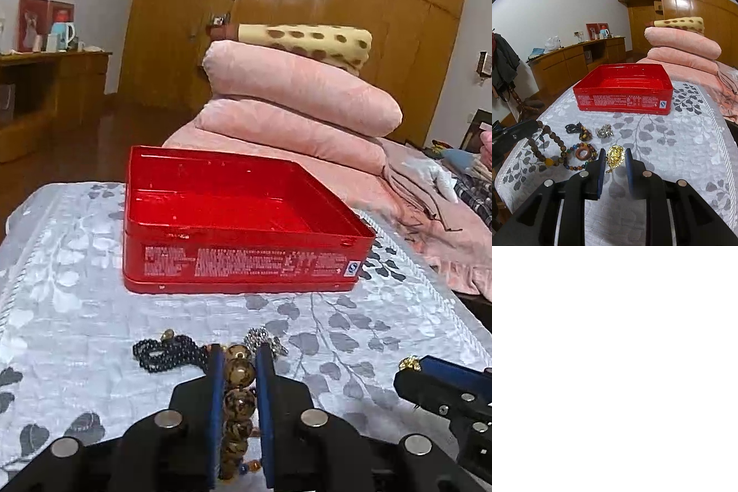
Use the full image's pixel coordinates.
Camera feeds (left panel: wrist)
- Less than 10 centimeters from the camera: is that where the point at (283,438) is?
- Yes
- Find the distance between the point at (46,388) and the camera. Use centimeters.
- Its depth is about 17.9 centimeters.
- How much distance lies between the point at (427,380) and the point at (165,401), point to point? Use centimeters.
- approx 15.9 centimeters
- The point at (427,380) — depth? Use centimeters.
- Looks like 14.8 centimeters.
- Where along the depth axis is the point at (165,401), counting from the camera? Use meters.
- Roughly 0.198 meters from the viewpoint.
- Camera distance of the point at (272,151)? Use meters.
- 1.006 meters, roughly.
